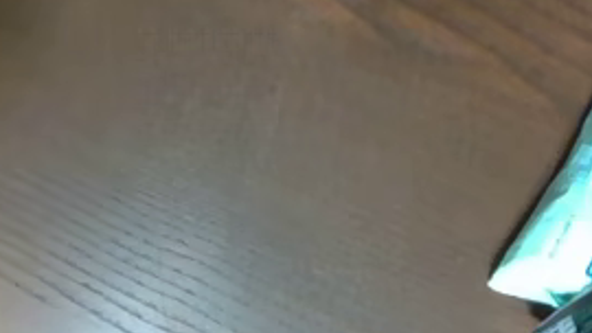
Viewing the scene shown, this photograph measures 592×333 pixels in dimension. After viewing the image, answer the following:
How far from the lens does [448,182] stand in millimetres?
342

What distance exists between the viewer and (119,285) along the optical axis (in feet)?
1.130

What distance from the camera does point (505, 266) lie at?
1.104ft

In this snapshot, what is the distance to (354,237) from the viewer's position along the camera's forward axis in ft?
1.127

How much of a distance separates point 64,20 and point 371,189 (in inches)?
6.60

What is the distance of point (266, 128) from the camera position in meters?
0.340

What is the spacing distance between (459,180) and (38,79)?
20.7 centimetres

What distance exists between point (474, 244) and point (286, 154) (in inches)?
3.94

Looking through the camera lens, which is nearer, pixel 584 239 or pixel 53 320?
pixel 584 239

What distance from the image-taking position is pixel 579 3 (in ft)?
1.107

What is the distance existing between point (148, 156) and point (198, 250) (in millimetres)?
51

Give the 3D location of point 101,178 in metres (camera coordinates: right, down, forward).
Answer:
(-0.093, 0.006, 0.341)

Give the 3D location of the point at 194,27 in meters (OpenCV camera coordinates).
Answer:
(-0.049, -0.066, 0.337)

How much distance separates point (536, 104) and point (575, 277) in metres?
0.082

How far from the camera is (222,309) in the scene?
0.345 m

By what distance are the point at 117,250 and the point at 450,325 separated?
0.540 ft

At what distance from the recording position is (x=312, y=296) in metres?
0.345

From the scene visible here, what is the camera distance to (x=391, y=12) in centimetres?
33.7

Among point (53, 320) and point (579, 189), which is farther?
point (53, 320)

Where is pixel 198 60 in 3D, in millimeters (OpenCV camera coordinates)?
(-47, -51, 338)
